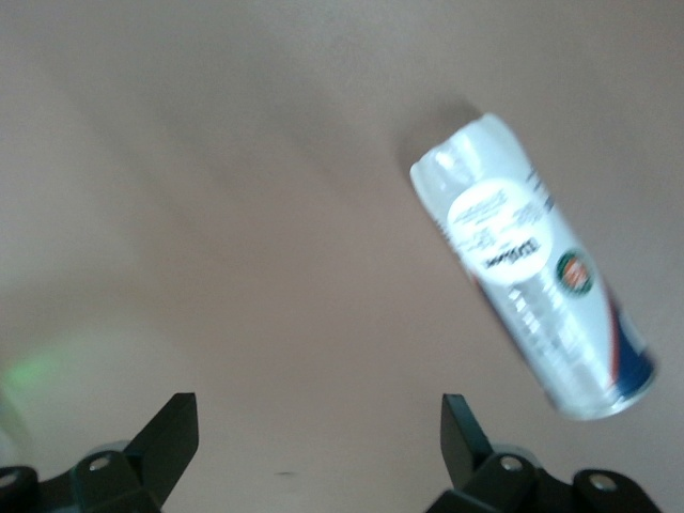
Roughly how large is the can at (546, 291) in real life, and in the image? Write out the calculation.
True size ~ 20.5 cm
Edge pixels: (449, 138), (621, 410)
Size in pixels = sqrt((621 - 449)**2 + (410 - 138)**2) = 322 px
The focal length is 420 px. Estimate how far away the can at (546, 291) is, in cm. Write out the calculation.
Distance from the camera = focal length * true size / size in pixels = 420 * 20.5 / 322 = 26.7 cm
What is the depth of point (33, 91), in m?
0.420
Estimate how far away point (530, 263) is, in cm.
25.8
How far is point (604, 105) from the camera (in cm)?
29.6
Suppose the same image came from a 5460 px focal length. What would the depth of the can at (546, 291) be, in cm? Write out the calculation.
Distance from the camera = focal length * true size / size in pixels = 5460 * 20.5 / 322 = 347.6 cm
